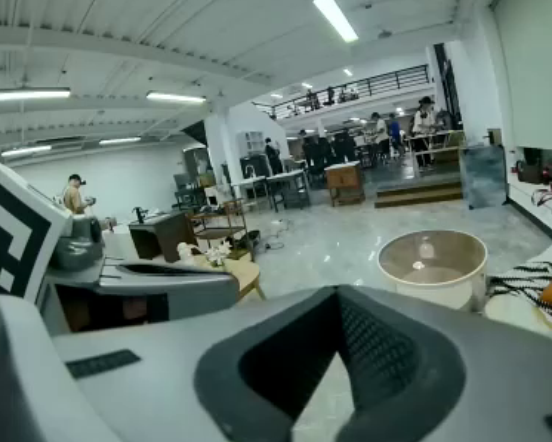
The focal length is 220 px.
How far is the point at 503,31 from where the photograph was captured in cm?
103.3

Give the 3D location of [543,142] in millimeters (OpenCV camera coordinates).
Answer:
(2418, -608, 1030)

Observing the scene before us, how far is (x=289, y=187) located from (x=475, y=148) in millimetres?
3535

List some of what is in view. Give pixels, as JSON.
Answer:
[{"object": "faint container", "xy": [421, 263]}]

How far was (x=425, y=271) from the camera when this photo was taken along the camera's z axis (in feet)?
4.059

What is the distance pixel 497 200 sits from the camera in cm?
187.6

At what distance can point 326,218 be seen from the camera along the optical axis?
3.554m

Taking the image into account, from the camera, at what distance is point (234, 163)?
17.324ft

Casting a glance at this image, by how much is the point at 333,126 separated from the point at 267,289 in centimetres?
422.7

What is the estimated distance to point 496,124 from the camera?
5.628ft

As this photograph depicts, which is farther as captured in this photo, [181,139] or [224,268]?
[181,139]

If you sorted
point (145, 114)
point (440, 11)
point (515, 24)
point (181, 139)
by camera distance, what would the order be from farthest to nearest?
point (181, 139), point (145, 114), point (440, 11), point (515, 24)

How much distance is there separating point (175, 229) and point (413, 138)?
3889 millimetres

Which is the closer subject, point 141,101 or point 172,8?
point 172,8

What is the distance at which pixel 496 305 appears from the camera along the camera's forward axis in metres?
0.773

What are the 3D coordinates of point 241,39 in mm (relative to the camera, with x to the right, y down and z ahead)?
(-618, -2416, 2523)

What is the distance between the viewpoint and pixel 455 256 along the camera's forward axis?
109.9 centimetres

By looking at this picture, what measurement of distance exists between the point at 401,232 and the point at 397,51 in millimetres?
3100
